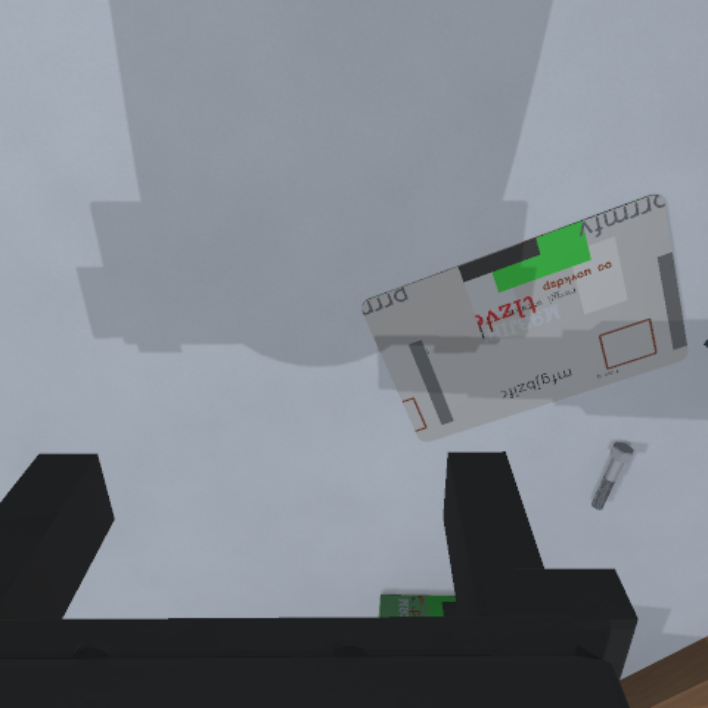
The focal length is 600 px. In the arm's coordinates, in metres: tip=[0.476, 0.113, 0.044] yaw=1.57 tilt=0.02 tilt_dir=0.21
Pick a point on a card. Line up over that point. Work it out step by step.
Card: at (534, 320)
Going straight down, the gripper lands at: (302, 351)
Offset right in the picture ≈ 0.069 m
Offset up in the picture ≈ 0.011 m
Picture right, in the arm's axes = (cos(yaw), sin(yaw)) = (cos(1.57), sin(1.57)) = (0.001, 1.000)
Picture up, in the arm's axes = (-sin(yaw), cos(yaw)) = (-1.000, 0.001)
Move = offset right * picture right + offset up * picture up = 0.069 * (0.001, 1.000) + 0.011 * (-1.000, 0.001) = (-0.011, 0.069) m
Target = tip + move = (0.476, 0.113) + (-0.011, 0.069) = (0.465, 0.182) m
Length of the move = sqrt((-0.011)^2 + 0.069^2) = 0.070 m
Lined up before moving (within 0.02 m)? 0.070 >= 0.02, so no
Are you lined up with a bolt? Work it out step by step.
Bolt: at (612, 472)
Going straight down, the gripper lands at: (302, 351)
Offset right in the picture ≈ 0.101 m
Offset up in the picture ≈ -0.043 m
Picture right, in the arm's axes = (cos(yaw), sin(yaw)) = (cos(1.57), sin(1.57)) = (0.001, 1.000)
Picture up, in the arm's axes = (-sin(yaw), cos(yaw)) = (-1.000, 0.001)
Move = offset right * picture right + offset up * picture up = 0.101 * (0.001, 1.000) + (-0.043) * (-1.000, 0.001) = (0.043, 0.101) m
Target = tip + move = (0.476, 0.113) + (0.043, 0.101) = (0.519, 0.214) m
Length of the move = sqrt(0.043^2 + 0.101^2) = 0.110 m
Lined up (within 0.02 m)? 0.110 >= 0.02, so no
